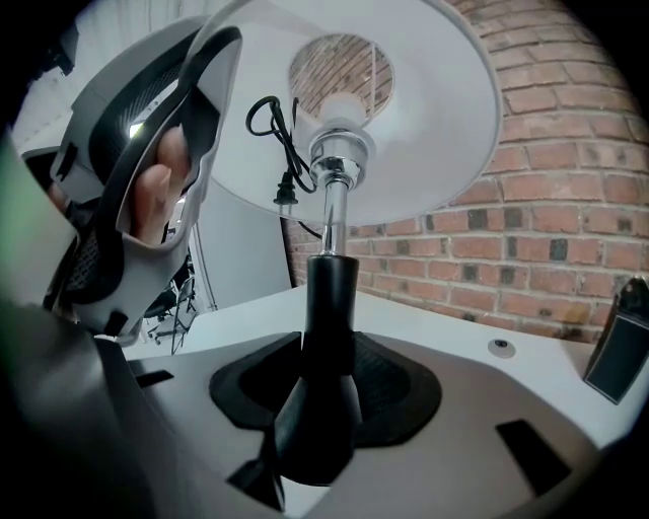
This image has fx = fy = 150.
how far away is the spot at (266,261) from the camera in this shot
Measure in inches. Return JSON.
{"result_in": 36.0}
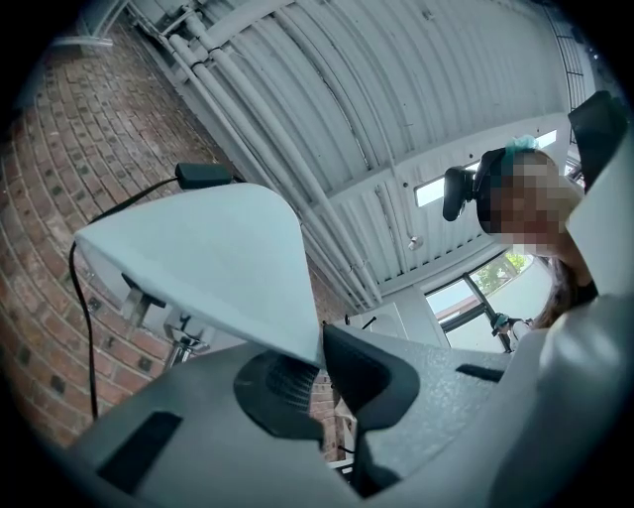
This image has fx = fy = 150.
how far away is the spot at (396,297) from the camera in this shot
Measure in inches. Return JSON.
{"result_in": 90.9}
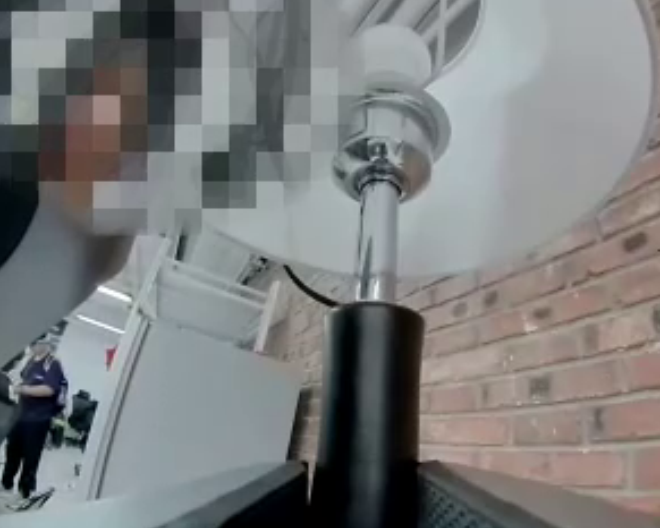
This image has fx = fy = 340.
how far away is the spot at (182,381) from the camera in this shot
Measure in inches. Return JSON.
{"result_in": 34.7}
